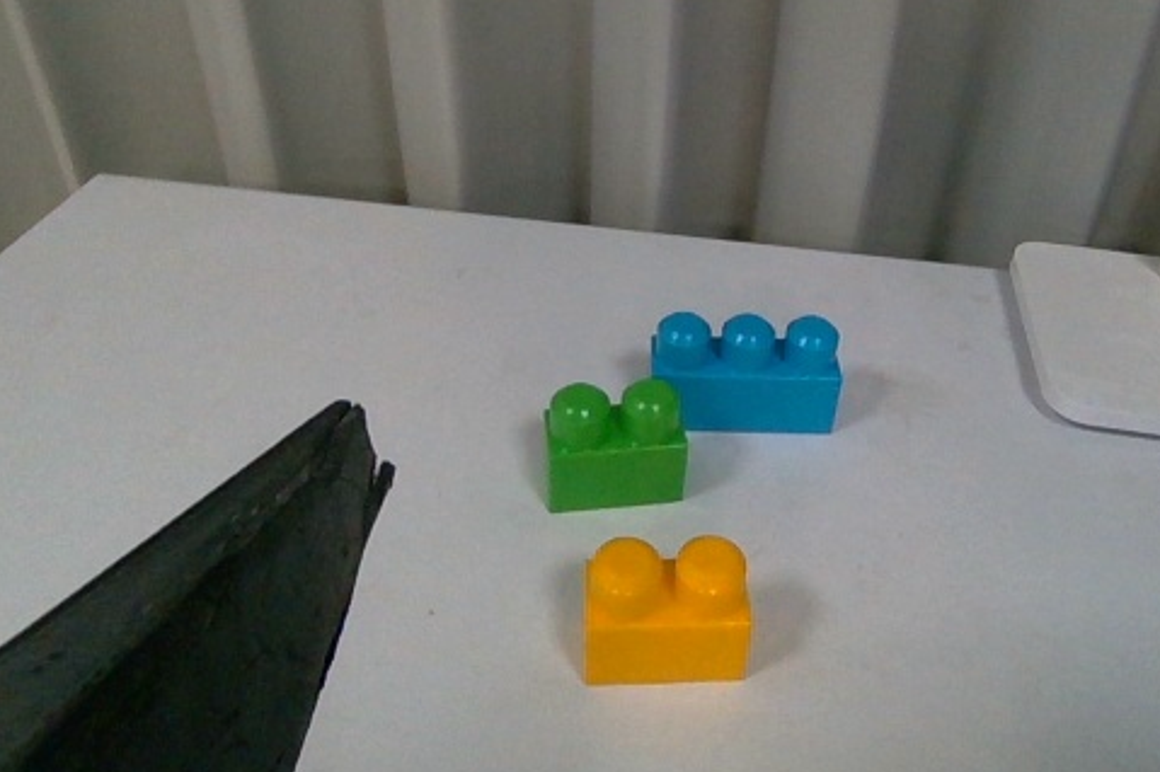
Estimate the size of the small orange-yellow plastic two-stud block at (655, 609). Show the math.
True size ≈ 6.2 cm
Edge pixels: (585, 612), (749, 607)
Size in pixels = √((749 - 585)² + (612 - 607)²) = 164 px
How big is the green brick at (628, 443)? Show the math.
True size ≈ 6.3 cm
Edge pixels: (549, 449), (687, 439)
Size in pixels = √((687 - 549)² + (449 - 439)²) = 138 px
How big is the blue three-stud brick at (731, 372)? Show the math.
True size ≈ 9.5 cm
Edge pixels: (652, 371), (840, 374)
Size in pixels = √((840 - 652)² + (374 - 371)²) = 188 px
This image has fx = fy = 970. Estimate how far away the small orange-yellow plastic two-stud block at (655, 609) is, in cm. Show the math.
Distance from the camera = focal length × true size / size in pixels = 970 × 6.2 / 164 = 36.7 cm
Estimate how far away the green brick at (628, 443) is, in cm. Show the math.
Distance from the camera = focal length × true size / size in pixels = 970 × 6.3 / 138 = 44.3 cm
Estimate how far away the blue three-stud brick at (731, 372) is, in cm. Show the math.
Distance from the camera = focal length × true size / size in pixels = 970 × 9.5 / 188 = 49.0 cm
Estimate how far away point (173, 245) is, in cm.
61.9
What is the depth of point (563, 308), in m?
0.594
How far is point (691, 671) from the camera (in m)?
0.380
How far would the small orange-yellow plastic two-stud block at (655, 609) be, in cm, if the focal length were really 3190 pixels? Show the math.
Distance from the camera = focal length × true size / size in pixels = 3190 × 6.2 / 164 = 120.6 cm
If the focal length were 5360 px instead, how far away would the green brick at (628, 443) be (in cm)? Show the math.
Distance from the camera = focal length × true size / size in pixels = 5360 × 6.3 / 138 = 244.7 cm
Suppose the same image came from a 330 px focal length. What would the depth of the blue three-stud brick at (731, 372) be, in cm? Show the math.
Distance from the camera = focal length × true size / size in pixels = 330 × 9.5 / 188 = 16.7 cm
